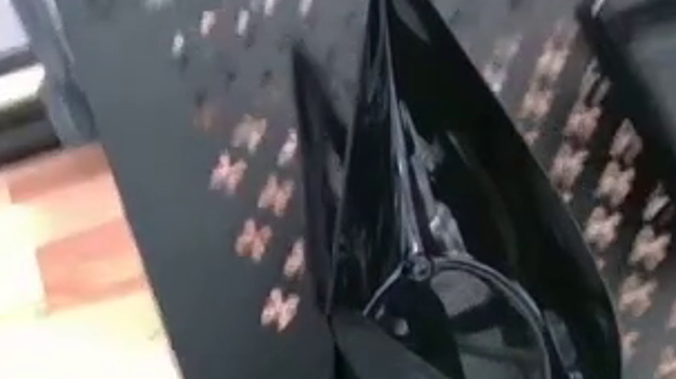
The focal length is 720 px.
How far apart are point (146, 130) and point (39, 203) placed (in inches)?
5.74

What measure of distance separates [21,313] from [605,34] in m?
0.222

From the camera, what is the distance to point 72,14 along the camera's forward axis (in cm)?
16.6

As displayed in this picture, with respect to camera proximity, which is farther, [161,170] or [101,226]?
[101,226]

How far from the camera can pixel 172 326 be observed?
145mm

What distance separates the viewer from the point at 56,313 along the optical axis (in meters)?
0.268

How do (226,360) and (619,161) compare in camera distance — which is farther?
(619,161)

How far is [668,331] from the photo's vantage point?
0.515ft

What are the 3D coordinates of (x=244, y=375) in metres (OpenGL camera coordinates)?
(-0.019, -0.038, -0.144)

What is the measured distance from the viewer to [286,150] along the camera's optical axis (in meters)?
0.160

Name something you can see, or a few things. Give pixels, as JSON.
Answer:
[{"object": "teardrop mini plate", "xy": [440, 195]}]

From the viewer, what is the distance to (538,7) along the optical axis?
179 mm

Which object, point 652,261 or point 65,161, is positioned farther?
point 65,161

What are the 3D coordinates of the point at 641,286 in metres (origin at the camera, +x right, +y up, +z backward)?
(0.064, -0.021, -0.160)

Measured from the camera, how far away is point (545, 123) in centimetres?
17.0

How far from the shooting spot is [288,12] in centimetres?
17.1

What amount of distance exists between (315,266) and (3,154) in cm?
18.4

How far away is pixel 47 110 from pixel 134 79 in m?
0.136
